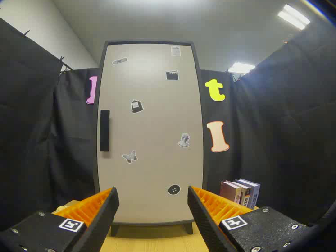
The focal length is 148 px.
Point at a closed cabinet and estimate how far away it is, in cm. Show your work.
Pixel: (151, 131)
Edges: (97, 133), (203, 133)
Apparent span = 203 - 97 = 106 px
True span ≈ 32.6 cm
Depth = focal length * true span / apparent span = 148 * 32.6 / 106 = 45.5 cm
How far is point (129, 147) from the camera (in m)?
0.431
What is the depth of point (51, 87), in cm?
111.5
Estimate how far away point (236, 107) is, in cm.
123.2
